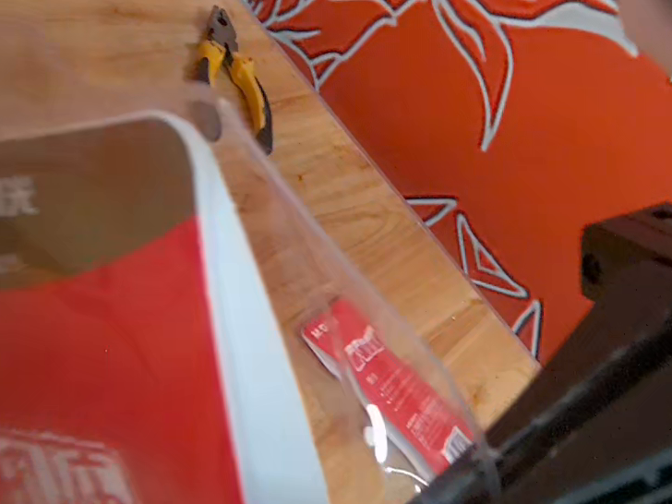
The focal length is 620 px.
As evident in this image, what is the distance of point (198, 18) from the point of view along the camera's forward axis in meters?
0.599

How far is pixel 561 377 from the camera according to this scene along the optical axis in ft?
0.367

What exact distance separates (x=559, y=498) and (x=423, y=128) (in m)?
0.591

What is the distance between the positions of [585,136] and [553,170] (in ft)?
0.142

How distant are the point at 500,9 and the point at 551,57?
66 millimetres

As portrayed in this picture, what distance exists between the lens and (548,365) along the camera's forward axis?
116mm

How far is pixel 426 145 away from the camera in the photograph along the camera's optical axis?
0.661 meters

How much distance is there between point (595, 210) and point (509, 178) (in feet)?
0.300

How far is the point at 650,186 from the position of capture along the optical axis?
53.7 cm

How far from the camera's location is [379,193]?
0.593m

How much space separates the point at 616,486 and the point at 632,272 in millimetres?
52

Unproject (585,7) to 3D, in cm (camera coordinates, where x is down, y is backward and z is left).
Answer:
(-20.3, -53.4, -22.4)

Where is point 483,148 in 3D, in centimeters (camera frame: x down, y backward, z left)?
(-9.9, -62.4, -15.4)

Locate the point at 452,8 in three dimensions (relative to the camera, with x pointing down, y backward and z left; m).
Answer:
(-0.223, -0.607, -0.118)

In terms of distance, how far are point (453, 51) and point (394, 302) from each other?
261 mm

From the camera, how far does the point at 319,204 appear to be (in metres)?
0.533

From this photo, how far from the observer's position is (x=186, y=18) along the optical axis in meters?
0.590

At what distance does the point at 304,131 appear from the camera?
587 mm
